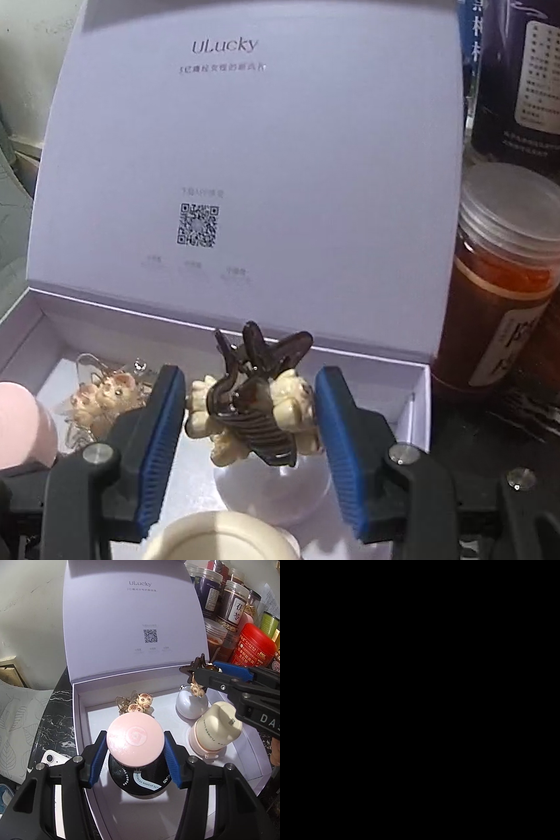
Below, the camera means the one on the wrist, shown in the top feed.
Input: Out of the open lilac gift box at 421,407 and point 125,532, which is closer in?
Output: point 125,532
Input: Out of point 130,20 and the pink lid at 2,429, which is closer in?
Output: the pink lid at 2,429
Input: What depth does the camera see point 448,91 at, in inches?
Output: approximately 5.9 in
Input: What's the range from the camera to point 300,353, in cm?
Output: approximately 13.4 cm
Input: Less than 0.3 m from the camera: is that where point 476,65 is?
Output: yes
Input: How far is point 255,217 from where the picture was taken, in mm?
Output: approximately 172 mm
